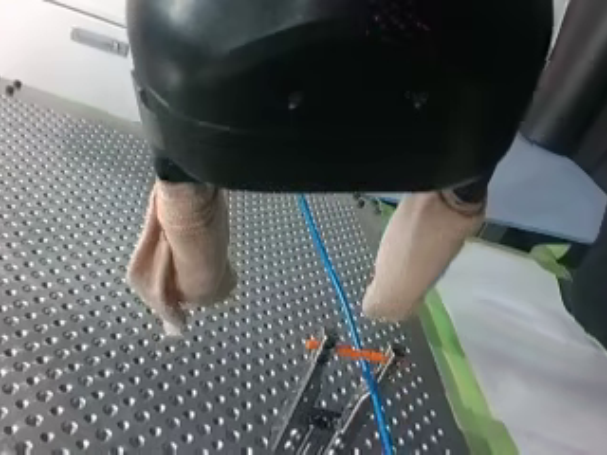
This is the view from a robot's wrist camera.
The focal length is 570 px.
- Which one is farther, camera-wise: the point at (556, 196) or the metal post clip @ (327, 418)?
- the point at (556, 196)
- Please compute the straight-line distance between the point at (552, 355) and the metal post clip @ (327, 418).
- approximately 52.1 centimetres
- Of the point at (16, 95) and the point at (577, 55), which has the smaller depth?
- the point at (16, 95)
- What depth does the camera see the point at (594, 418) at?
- approximately 58.0 centimetres
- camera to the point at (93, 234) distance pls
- approximately 51.7 centimetres
